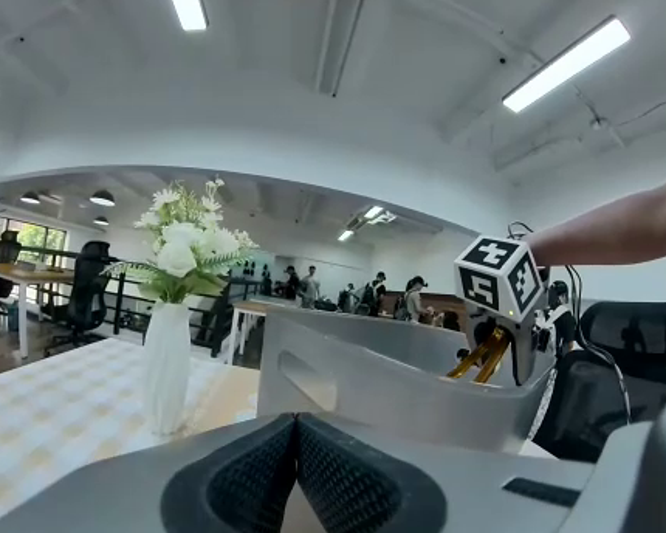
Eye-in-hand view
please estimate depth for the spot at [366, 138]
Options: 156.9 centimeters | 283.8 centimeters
283.8 centimeters
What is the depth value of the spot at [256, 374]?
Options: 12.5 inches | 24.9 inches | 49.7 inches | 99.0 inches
24.9 inches
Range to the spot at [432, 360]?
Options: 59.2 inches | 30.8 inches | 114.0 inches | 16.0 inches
16.0 inches
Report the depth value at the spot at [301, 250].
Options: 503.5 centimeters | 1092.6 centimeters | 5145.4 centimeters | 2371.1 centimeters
503.5 centimeters
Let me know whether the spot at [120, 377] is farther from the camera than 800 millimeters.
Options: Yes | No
No
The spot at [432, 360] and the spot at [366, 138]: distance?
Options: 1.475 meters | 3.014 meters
3.014 meters
